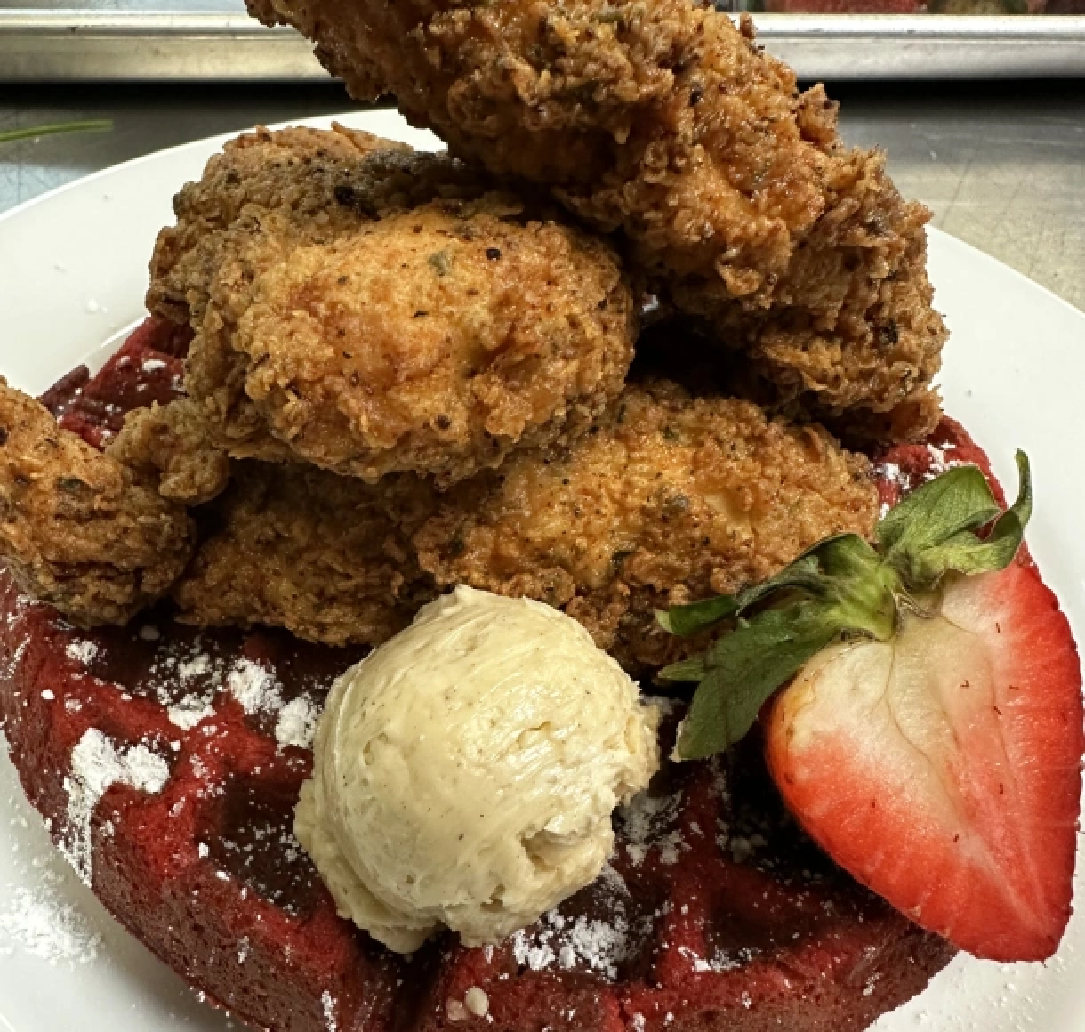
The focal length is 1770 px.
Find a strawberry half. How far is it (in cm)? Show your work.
Position in the image: (916, 712)
Edge pixels: (831, 538), (1041, 958)
Span in pixels = sqrt((1041 - 831)^2 + (958 - 538)^2) = 470 px
True span: about 6.0 cm
Distance = focal length * true span / span in pixels = 1770 * 6.0 / 470 = 22.6 cm
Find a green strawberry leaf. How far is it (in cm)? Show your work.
Position in the image: (835, 598)
Edge pixels: (678, 733), (1027, 477)
Span in pixels = sqrt((1027 - 678)^2 + (733 - 477)^2) = 433 px
True span: about 5.6 cm
Distance = focal length * true span / span in pixels = 1770 * 5.6 / 433 = 22.9 cm
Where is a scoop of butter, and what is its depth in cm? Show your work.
Position in the image: (474, 773)
Edge pixels: (342, 915), (591, 641)
Span in pixels = sqrt((591 - 342)^2 + (915 - 641)^2) = 370 px
True span: about 4.7 cm
Distance = focal length * true span / span in pixels = 1770 * 4.7 / 370 = 22.5 cm
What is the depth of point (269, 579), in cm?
25.1
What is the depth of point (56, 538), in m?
0.242
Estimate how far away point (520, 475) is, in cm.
24.2
